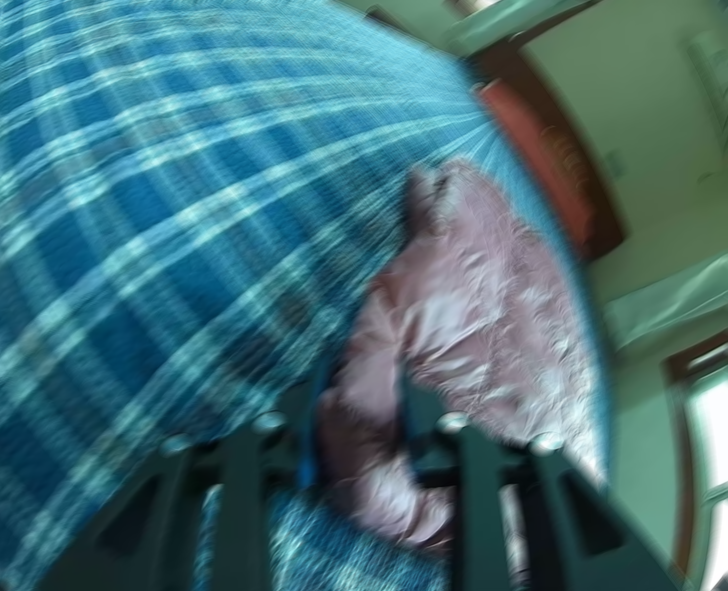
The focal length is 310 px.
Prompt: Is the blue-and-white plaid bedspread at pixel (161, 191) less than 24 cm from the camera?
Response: Yep.

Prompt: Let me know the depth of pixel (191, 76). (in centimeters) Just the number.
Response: 12.2

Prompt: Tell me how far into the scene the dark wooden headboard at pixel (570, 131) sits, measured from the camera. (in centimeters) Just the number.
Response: 132.0

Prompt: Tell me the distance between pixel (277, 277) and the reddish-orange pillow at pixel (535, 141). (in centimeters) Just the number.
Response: 153.9

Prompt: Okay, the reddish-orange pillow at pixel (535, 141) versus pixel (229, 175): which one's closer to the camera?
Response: pixel (229, 175)

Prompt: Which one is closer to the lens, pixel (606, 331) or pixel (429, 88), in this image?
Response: pixel (429, 88)

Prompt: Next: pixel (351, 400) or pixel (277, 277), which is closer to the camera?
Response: pixel (351, 400)

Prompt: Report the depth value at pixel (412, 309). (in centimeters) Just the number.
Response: 13.9

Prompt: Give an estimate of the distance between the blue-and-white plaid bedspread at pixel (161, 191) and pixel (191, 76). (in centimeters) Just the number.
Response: 8.8

